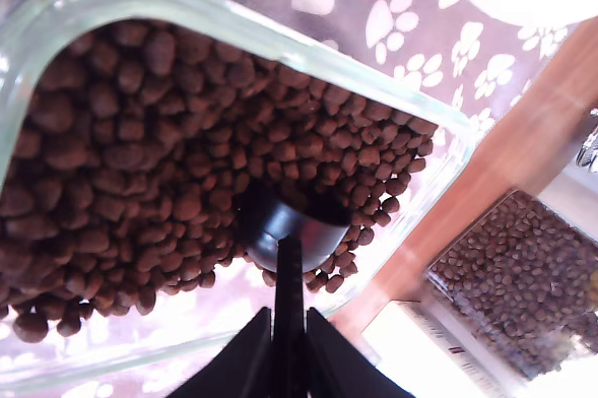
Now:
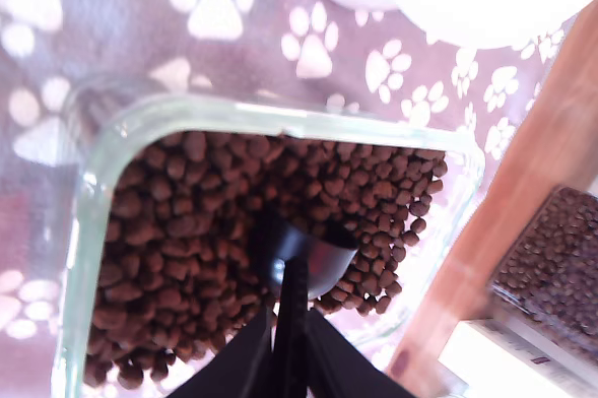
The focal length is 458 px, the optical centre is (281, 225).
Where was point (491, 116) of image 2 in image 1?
[477, 104]
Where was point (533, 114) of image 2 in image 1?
[513, 112]
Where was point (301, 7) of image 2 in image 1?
out of view
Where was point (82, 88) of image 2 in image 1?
out of view
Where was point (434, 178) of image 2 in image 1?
[416, 156]
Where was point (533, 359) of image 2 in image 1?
[450, 348]
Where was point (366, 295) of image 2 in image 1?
[317, 271]
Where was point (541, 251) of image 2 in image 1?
[483, 248]
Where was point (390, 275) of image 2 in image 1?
[349, 255]
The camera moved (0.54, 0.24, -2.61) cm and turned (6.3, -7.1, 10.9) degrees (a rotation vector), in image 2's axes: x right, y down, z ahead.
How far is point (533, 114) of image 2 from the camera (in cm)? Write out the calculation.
In image 1: (513, 112)
Lens distortion: small
Without the rotation = (513, 112) rotated by (-6.3, 7.1, -10.9) degrees = (559, 109)
Shift in x = 559 − 533 = 26 px
Pixels from centre = 559 − 281 = 278 px
Depth = (focal length × move right − pixels from centre × move ahead) / shift = (458 × 0.54 − 278 × (-2.61)) / 26 = (247.32 − (-725.58)) / 26 = 972.9 / 26 = 37.4 cm
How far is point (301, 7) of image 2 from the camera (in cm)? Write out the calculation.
In image 1: out of view, so can't triangulate
Depth ≈ 19.9 cm
